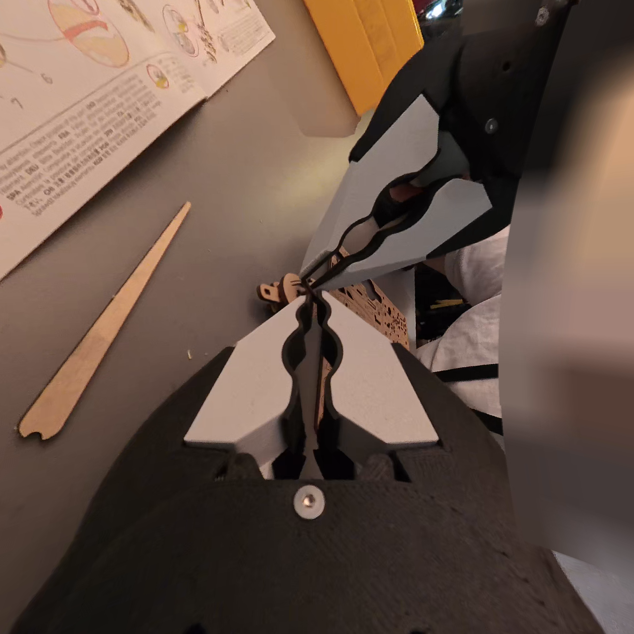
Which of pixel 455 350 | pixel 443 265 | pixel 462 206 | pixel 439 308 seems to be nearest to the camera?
pixel 462 206

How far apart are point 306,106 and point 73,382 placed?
298 millimetres

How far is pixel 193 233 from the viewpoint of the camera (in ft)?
0.424

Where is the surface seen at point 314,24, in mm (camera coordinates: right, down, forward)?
(-3, -369, 336)

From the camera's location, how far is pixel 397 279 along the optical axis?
0.380 m

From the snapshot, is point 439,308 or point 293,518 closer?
point 293,518

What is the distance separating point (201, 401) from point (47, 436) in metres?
0.043

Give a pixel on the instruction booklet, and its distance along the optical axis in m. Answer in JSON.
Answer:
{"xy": [103, 68], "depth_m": 0.096}

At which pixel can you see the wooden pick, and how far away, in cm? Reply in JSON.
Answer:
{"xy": [99, 333], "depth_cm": 8.8}

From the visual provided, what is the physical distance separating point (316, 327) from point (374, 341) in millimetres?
98

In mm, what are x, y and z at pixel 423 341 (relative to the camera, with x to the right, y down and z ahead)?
(756, 173, 1894)

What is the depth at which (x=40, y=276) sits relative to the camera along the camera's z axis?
0.269ft

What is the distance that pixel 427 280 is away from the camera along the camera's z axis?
174.1 cm

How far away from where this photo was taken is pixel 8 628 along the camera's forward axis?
0.064 metres

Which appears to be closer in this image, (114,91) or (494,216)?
(114,91)

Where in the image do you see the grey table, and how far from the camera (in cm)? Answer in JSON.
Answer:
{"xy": [223, 178], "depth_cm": 15.3}

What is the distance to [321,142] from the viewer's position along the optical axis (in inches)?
10.70

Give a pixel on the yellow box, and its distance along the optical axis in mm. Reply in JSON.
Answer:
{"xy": [367, 48], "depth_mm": 338}

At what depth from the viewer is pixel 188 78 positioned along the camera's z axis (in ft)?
0.426

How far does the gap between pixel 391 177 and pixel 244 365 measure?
11.2 cm

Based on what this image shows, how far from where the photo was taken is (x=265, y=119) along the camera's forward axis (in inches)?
7.89
